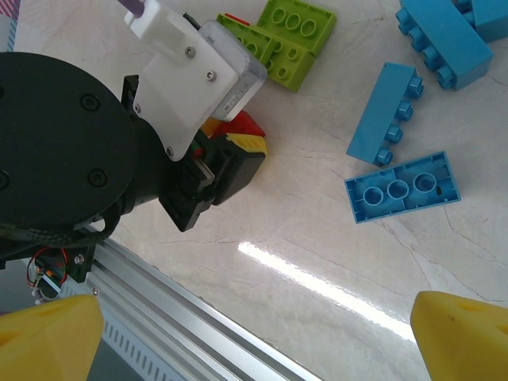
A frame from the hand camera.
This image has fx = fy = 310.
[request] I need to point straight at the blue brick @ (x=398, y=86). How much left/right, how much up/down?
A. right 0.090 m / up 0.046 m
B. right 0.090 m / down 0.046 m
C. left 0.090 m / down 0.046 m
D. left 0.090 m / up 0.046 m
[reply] A
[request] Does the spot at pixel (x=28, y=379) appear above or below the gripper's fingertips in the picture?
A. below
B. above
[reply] A
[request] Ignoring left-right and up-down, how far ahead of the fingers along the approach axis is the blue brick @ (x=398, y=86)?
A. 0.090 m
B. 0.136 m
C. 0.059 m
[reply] B
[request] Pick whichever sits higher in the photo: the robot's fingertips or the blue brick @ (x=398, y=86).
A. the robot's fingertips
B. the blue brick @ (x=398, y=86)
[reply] B
